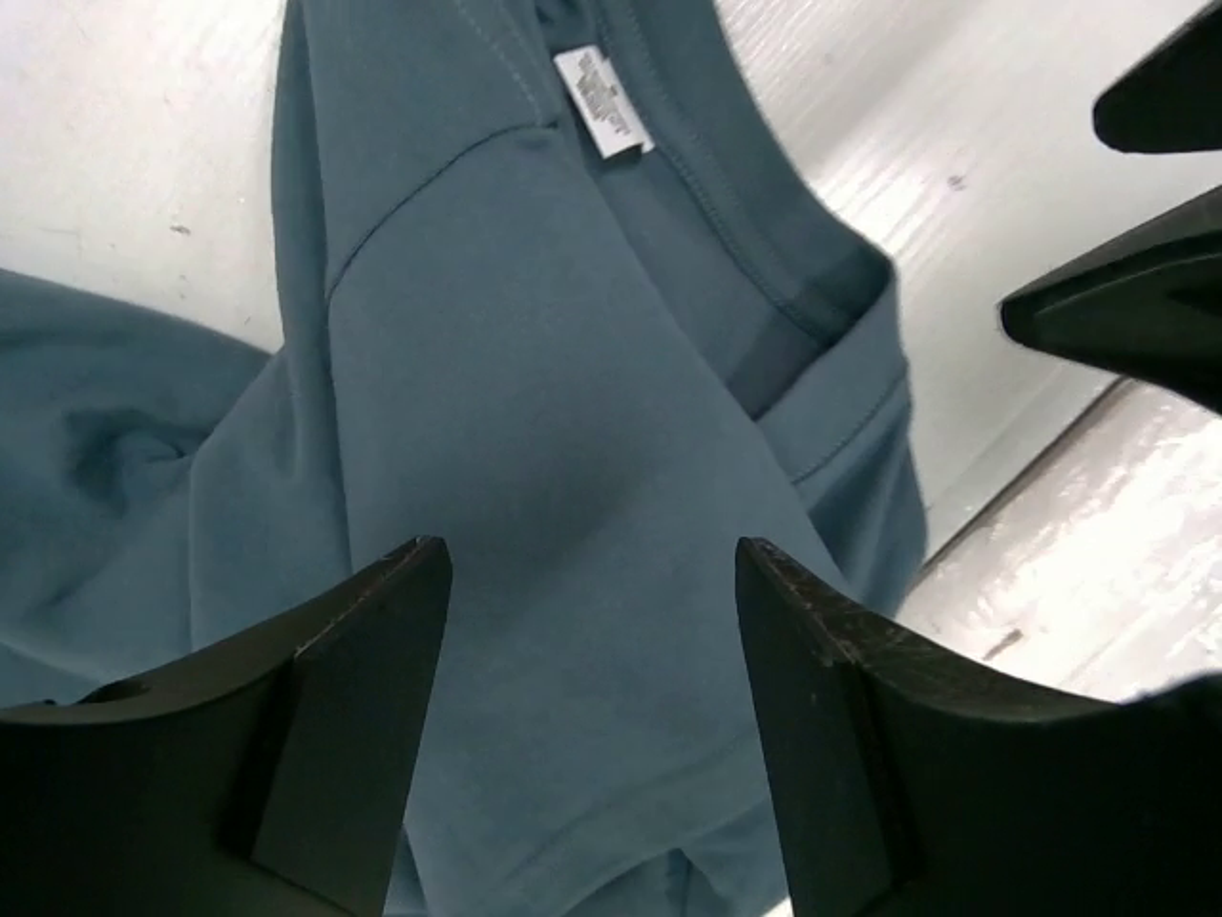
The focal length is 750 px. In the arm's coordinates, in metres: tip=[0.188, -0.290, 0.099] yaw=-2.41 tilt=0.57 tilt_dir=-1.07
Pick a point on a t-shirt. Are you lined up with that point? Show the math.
T-shirt: at (566, 362)
Where the gripper would land: (568, 479)
Offset right in the image ≈ 0.001 m
Offset up in the image ≈ 0.029 m
Image right, in the arm's axes = (cos(yaw), sin(yaw)) = (cos(-2.41), sin(-2.41)) = (-0.744, -0.668)
Image up, in the arm's axes = (-sin(yaw), cos(yaw)) = (0.668, -0.744)
Move = offset right · image right + offset up · image up = 0.001 · (-0.744, -0.668) + 0.029 · (0.668, -0.744) = (0.019, -0.022) m
Target = tip + move = (0.188, -0.290) + (0.019, -0.022) = (0.207, -0.312) m
Distance to move = √(0.019² + (-0.022)²) = 0.029 m
Lined up (within 0.02 m)? 0.029 ≥ 0.02, so no
